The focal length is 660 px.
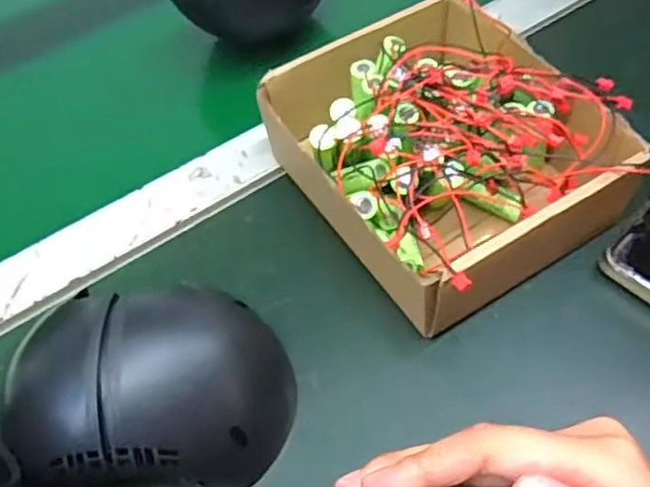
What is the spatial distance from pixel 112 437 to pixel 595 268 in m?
0.246

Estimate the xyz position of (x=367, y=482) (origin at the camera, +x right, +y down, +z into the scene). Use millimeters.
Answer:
(14, 79, 214)

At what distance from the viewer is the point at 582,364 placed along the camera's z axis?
1.052 feet

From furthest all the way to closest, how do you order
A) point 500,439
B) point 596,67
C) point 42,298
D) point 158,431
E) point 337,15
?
point 337,15, point 596,67, point 42,298, point 158,431, point 500,439

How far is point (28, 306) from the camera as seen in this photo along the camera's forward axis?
1.196ft

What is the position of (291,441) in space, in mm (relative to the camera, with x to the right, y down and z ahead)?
(-16, 93, 308)

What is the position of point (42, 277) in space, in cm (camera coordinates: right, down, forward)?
(-15.9, 1.9, 37.6)

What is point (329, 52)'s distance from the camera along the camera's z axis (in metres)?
0.386

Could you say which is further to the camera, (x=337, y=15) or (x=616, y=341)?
(x=337, y=15)

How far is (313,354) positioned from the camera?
33.0cm

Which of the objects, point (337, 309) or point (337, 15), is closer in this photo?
point (337, 309)

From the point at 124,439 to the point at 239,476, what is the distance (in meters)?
0.060

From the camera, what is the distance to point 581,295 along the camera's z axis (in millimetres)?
336

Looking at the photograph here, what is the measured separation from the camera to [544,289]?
33.9 cm

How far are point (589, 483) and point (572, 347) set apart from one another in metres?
0.141

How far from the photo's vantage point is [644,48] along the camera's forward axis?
1.472ft

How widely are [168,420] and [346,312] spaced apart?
0.357 ft

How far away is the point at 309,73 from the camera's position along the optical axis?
0.382 m

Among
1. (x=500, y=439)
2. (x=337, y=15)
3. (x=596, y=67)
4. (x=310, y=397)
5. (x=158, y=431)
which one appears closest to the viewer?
(x=500, y=439)

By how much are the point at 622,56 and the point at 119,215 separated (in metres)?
0.347

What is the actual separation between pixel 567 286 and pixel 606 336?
3.2cm

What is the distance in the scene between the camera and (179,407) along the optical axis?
0.920ft

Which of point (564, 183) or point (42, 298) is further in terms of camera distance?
point (42, 298)
